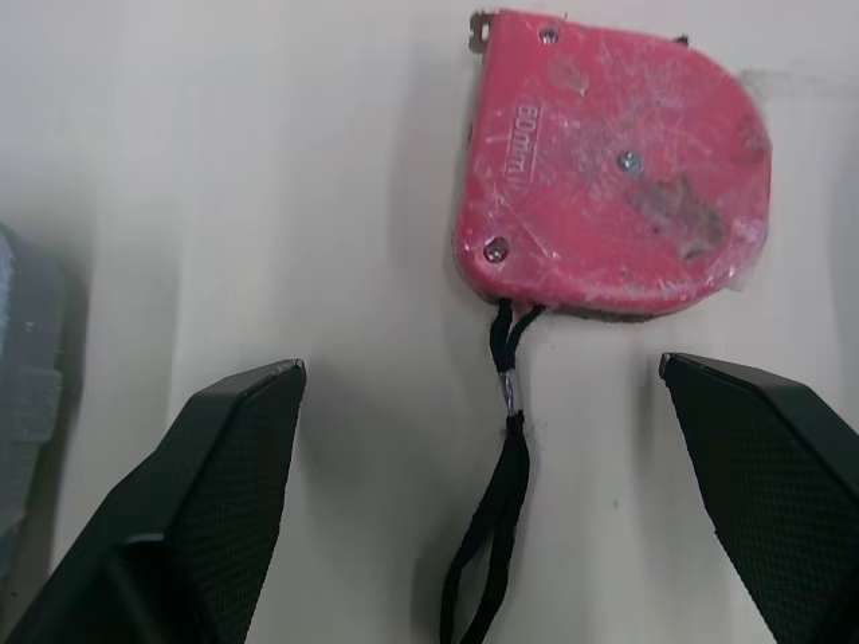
width of the tape measure (inches) = 2.4
